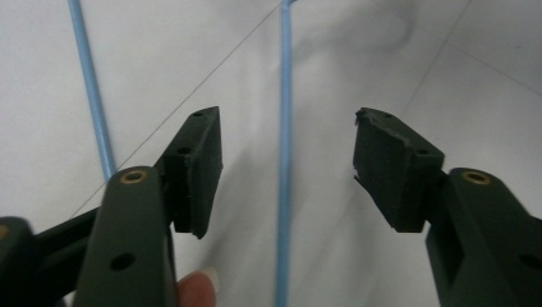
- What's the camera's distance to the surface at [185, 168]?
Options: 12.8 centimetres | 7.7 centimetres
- 7.7 centimetres
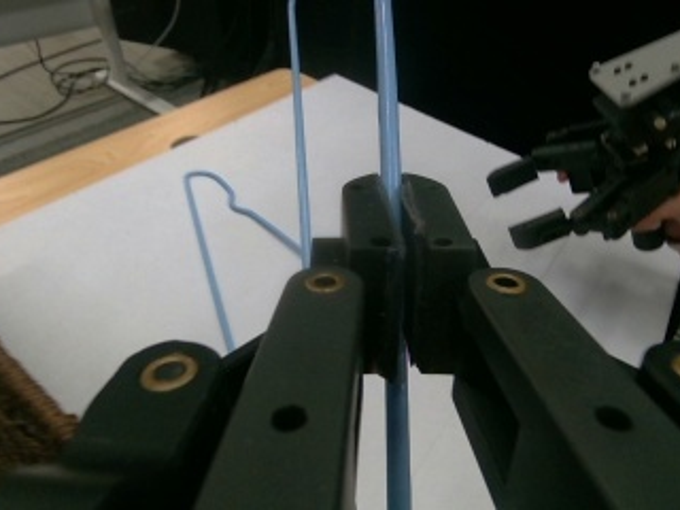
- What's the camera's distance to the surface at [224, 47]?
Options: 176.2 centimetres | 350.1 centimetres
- 176.2 centimetres
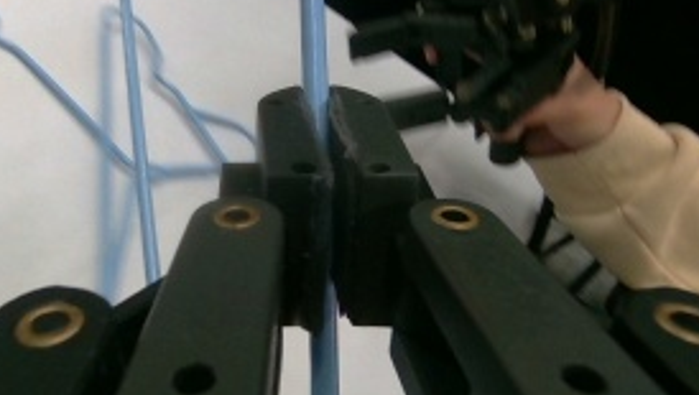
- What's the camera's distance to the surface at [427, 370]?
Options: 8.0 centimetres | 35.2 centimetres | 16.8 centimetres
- 8.0 centimetres
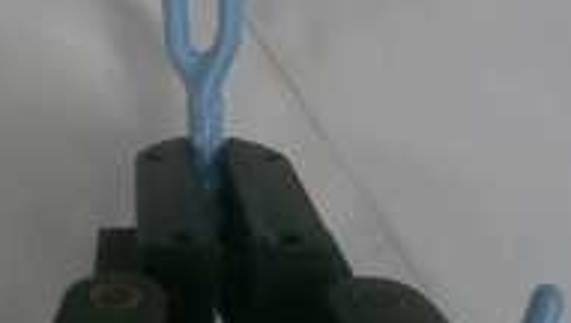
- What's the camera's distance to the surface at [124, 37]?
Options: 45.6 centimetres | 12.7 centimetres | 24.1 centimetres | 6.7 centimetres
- 12.7 centimetres
